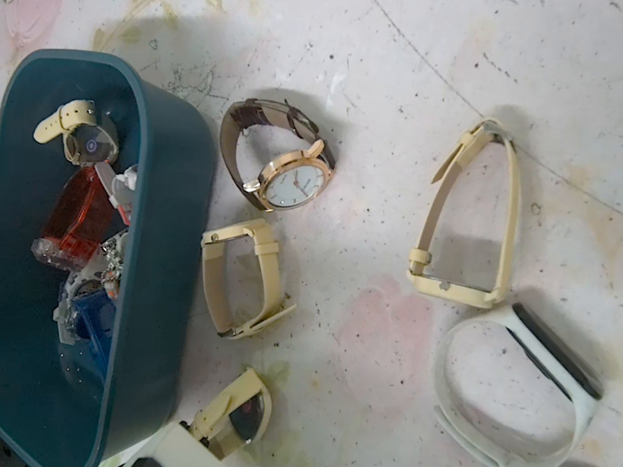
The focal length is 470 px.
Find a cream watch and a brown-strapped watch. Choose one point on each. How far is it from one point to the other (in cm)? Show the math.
Cream watch: at (257, 230), depth ≈ 26.7 cm
Brown-strapped watch: at (294, 178), depth ≈ 25.3 cm
Gap in the image plane ≈ 3.4 cm
Depth gap = 26.7 − 25.3 = 1.4 cm
Distance = √(gap in the image plane² + depth gap²) = √(3.4² + 1.4²) = 3.7 cm
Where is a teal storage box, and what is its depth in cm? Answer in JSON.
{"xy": [61, 419], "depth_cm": 34.5}
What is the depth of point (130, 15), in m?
0.360
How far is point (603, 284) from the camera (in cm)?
19.6
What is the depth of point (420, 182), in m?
0.238
